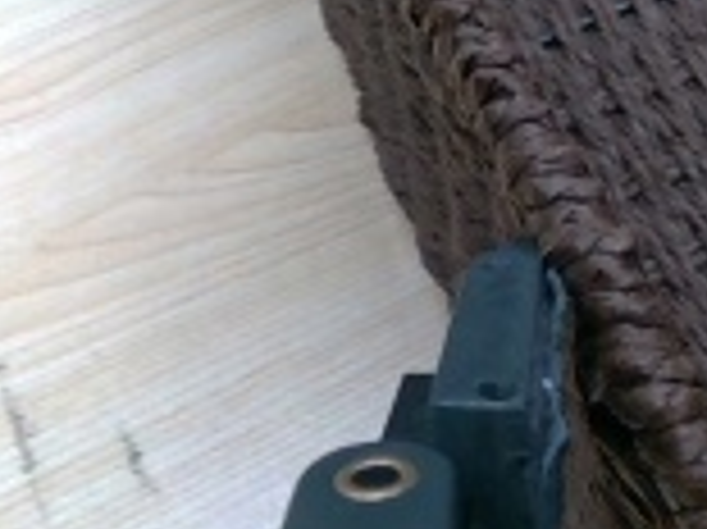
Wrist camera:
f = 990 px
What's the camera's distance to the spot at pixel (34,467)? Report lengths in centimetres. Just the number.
23.4
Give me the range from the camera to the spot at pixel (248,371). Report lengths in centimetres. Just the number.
23.4
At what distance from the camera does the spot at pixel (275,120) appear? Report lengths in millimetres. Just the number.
267
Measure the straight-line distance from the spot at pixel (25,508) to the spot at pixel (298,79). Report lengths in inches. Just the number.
4.8
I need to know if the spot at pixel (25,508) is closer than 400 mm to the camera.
yep
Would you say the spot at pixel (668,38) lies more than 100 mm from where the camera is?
yep
